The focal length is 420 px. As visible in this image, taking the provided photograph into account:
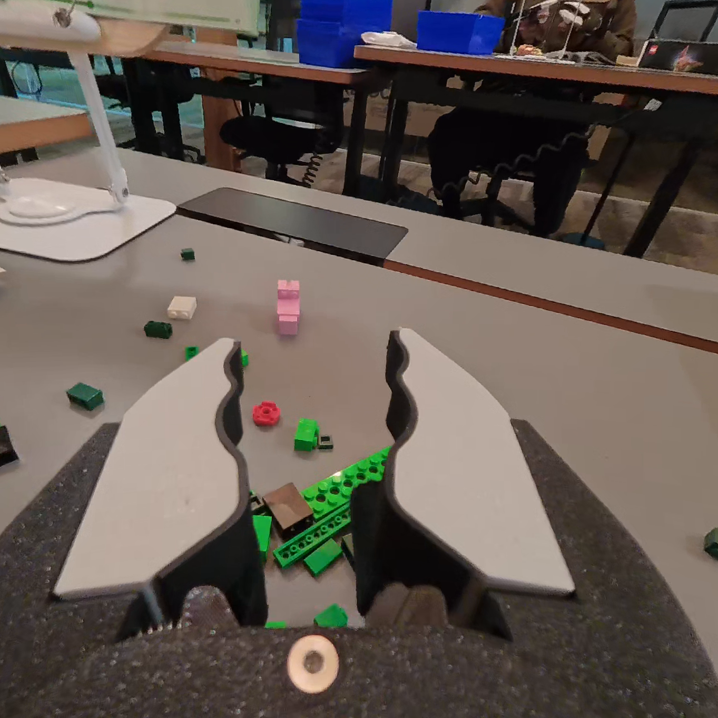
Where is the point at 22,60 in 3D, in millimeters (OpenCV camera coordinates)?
(-1643, -1449, 1959)

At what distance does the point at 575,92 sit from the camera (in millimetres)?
1407

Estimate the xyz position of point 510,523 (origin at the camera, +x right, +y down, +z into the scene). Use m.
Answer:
(0.025, 0.027, 0.072)

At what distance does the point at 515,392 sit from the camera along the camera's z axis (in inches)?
11.23

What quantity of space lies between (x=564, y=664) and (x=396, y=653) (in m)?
0.022

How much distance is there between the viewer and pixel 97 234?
39.1cm

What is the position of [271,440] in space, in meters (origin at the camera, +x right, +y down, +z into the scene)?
(-0.049, 0.044, 0.226)

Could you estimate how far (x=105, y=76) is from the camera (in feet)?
7.452

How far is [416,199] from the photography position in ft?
6.380

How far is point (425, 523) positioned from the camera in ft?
0.232

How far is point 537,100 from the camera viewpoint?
1351 millimetres

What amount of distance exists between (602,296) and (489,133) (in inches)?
55.38

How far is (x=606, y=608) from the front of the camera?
0.061 m

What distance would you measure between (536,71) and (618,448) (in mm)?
1406

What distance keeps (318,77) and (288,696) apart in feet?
5.801

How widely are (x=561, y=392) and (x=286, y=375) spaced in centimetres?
18.1

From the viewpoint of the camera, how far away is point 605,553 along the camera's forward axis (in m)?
0.069
